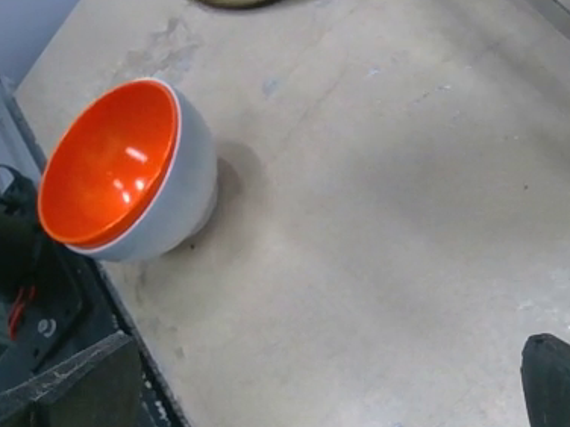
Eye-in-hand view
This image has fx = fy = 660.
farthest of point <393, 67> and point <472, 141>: point <393, 67>
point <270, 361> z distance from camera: 0.362 m
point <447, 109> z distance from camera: 0.353 m
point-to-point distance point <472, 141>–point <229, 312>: 0.172 m
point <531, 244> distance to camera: 0.292 m
